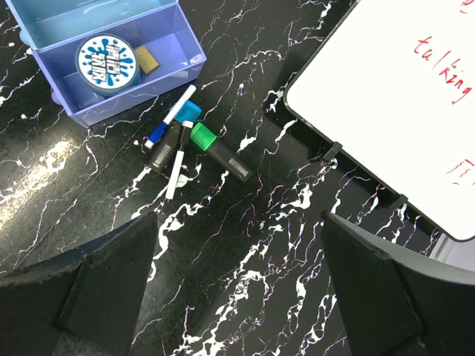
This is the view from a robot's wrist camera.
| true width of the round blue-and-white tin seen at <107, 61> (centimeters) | 6.2 |
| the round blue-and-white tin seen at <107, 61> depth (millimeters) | 317 |
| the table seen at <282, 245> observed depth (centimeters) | 44.3 |
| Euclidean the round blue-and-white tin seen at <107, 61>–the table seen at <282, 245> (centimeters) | 33.6 |
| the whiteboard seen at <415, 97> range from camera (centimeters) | 39.3 |
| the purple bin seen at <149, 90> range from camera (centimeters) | 36.3 |
